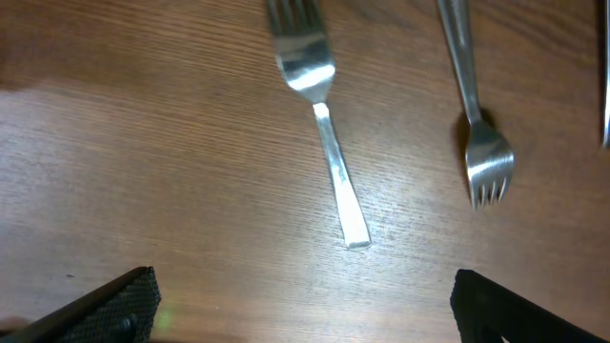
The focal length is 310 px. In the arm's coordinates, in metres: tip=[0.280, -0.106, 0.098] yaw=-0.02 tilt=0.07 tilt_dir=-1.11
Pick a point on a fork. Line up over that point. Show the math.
Fork: at (303, 55)
Where the gripper would land: (297, 144)
Offset right in the picture ≈ 0.003 m
Offset up in the picture ≈ 0.052 m
Picture right, in the arm's axes = (cos(yaw), sin(yaw)) = (cos(-0.02), sin(-0.02)) = (1.000, -0.020)
Picture up, in the arm's axes = (-sin(yaw), cos(yaw)) = (0.020, 1.000)
Move = offset right * picture right + offset up * picture up = 0.003 * (1.000, -0.020) + 0.052 * (0.020, 1.000) = (0.004, 0.052) m
Goal = tip + move = (0.280, -0.106) + (0.004, 0.052) = (0.284, -0.054) m
Length of the move = sqrt(0.004^2 + 0.052^2) = 0.052 m
Lined up before the move (within 0.02 m)? 0.052 >= 0.02, so no
